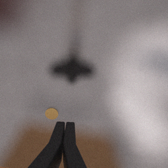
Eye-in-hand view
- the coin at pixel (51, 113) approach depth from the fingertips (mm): 82
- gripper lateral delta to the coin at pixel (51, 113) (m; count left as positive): +0.034
